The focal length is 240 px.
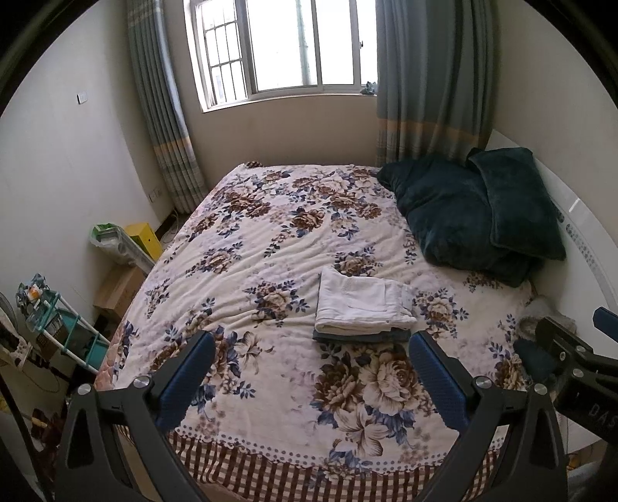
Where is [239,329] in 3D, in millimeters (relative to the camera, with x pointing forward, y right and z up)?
(731, -230, -218)

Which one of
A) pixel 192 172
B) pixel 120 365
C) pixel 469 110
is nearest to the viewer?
pixel 120 365

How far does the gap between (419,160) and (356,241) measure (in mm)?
749

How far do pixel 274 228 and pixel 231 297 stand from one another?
413 millimetres

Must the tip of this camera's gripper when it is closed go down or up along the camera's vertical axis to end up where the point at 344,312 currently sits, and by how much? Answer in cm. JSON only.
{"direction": "down", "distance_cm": 10.7}

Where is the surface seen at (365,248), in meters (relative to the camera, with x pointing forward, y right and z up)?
(0.964, 0.233, 0.060)

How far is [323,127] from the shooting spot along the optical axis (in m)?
1.540

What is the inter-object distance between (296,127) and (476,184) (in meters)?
1.300

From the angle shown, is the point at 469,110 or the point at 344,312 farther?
the point at 469,110

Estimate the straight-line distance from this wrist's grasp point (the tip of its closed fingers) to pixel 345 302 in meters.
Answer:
0.584

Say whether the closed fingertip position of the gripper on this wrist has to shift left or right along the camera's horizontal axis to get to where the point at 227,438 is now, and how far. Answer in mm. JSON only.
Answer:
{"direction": "left", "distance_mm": 217}

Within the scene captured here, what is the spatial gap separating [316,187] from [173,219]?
60.93 inches

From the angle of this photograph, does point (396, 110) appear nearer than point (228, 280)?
No

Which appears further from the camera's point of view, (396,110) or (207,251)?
(396,110)

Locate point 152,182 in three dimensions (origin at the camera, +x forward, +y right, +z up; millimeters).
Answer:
(1738, -1442, 739)

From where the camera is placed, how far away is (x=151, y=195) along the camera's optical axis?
1.750 m

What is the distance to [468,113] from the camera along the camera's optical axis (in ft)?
3.708

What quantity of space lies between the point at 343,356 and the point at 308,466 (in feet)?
1.112

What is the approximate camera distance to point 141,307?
817 millimetres

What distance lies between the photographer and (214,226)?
3.748 ft

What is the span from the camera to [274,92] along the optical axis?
1.463 meters

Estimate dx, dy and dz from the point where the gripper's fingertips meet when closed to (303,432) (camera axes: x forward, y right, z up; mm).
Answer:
(367, -16, -403)

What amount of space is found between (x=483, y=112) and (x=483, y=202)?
1.012m

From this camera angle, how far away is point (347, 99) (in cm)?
136.0

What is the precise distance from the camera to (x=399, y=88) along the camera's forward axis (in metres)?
1.161

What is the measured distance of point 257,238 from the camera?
1.042 metres

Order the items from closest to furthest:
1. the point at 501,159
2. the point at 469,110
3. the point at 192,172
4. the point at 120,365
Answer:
the point at 120,365, the point at 501,159, the point at 469,110, the point at 192,172
